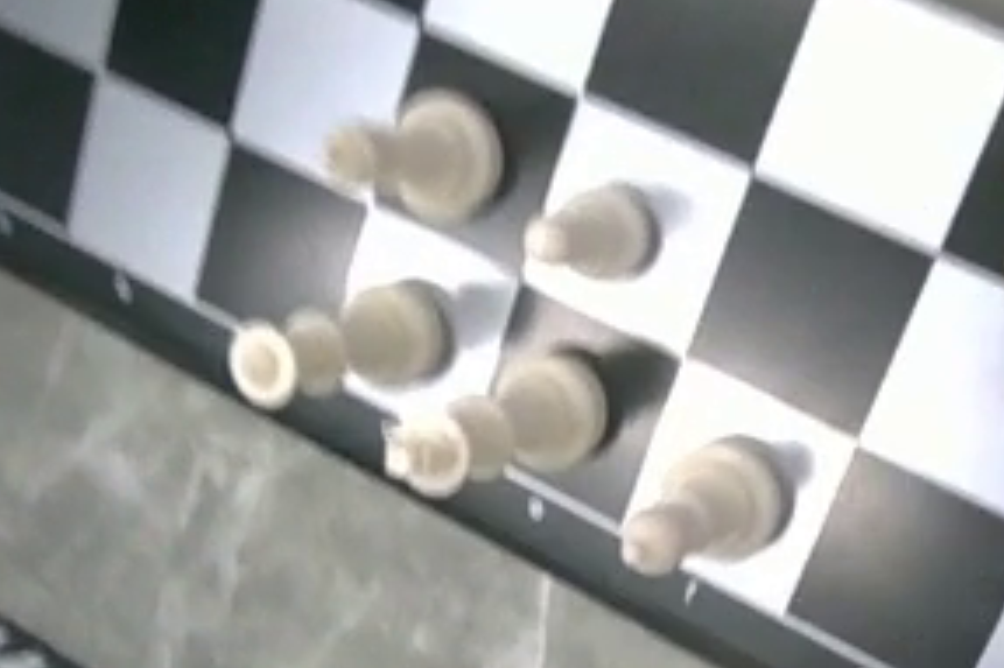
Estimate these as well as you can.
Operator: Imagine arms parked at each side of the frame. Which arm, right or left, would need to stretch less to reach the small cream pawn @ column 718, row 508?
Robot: Right.
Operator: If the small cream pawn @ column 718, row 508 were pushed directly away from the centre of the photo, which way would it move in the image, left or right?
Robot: Right.
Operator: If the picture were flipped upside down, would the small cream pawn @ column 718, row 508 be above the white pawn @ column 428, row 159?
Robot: Yes.
